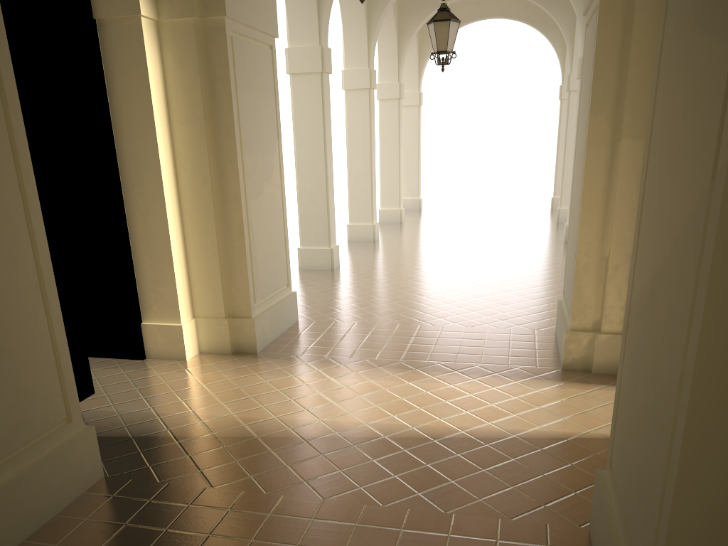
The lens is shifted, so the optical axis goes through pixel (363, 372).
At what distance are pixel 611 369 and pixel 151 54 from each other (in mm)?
5707

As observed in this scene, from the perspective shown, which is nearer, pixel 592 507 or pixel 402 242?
pixel 592 507

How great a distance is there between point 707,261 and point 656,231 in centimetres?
82

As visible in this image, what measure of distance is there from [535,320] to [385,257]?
5741 mm

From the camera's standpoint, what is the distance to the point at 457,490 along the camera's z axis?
4412 mm

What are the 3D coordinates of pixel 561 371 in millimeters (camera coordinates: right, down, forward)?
(2097, -9, 6617)

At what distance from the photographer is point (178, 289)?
7.08 metres

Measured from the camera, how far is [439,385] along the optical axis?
249 inches

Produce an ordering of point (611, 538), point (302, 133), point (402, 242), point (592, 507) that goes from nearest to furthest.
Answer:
point (611, 538) → point (592, 507) → point (302, 133) → point (402, 242)

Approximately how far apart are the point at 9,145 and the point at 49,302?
0.99 meters

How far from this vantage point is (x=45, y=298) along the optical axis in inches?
163

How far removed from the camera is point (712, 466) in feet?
7.10

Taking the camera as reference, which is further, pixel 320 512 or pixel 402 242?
pixel 402 242

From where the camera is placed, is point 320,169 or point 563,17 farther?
point 563,17

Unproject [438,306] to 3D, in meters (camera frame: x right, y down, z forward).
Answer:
(1.12, -0.99, 9.37)

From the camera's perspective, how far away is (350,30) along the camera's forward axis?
46.7 feet

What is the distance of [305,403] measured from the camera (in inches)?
235

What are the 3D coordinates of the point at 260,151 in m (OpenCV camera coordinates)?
(-1.22, -2.61, 7.36)

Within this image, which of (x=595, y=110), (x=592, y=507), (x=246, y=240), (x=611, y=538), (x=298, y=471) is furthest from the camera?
(x=246, y=240)

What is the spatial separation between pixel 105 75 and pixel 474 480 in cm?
549

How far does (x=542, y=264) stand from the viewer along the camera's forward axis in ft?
40.3

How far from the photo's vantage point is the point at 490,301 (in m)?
9.62

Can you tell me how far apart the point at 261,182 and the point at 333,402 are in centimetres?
310
